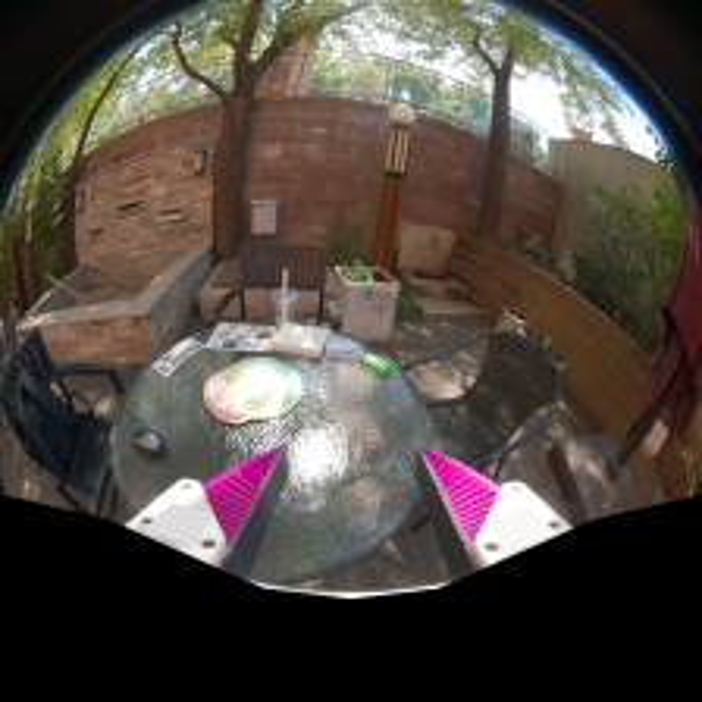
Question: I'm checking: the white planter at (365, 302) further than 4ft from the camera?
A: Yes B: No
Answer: A

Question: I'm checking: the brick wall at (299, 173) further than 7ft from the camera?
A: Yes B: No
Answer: A

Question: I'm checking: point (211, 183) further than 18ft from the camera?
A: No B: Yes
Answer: A

